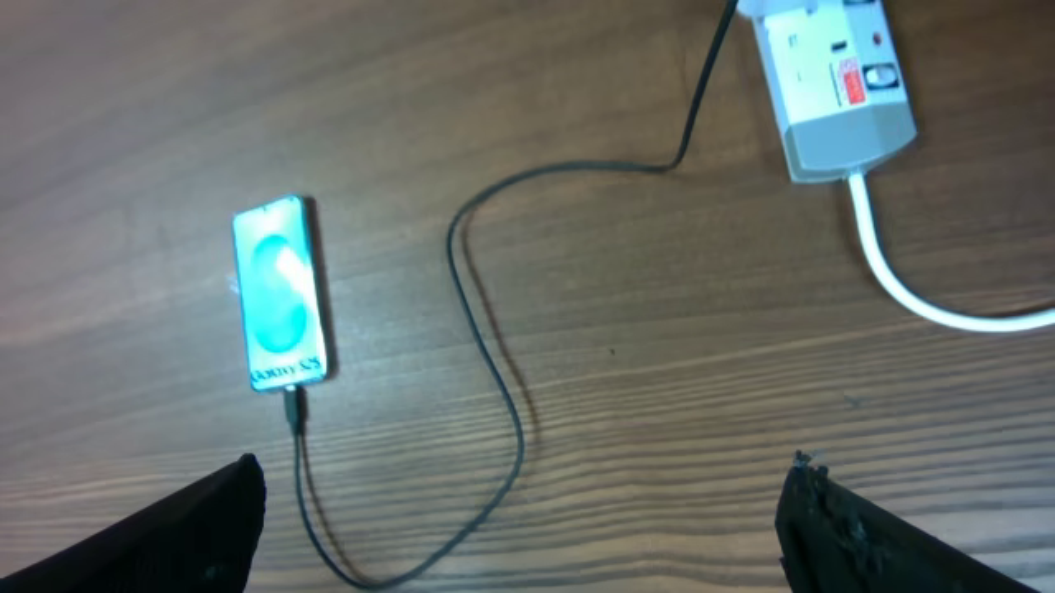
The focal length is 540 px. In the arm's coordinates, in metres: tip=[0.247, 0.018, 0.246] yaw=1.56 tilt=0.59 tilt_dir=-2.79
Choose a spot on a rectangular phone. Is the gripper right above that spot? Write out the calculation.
Rectangular phone: pixel (272, 231)
Going straight down, the gripper lands at: (618, 398)
Offset right in the picture ≈ -0.264 m
Offset up in the picture ≈ 0.124 m
Picture right, in the arm's axes = (cos(yaw), sin(yaw)) = (cos(1.56), sin(1.56)) = (0.011, 1.000)
Picture up, in the arm's axes = (-sin(yaw), cos(yaw)) = (-1.000, 0.011)
Move = offset right × picture right + offset up × picture up = -0.264 × (0.011, 1.000) + 0.124 × (-1.000, 0.011) = (-0.127, -0.263) m
Goal = tip + move = (0.247, 0.018) + (-0.127, -0.263) = (0.120, -0.245) m
Distance to move = √((-0.127)² + (-0.263)²) = 0.292 m
Lined up (within 0.02 m)? 0.292 ≥ 0.02, so no
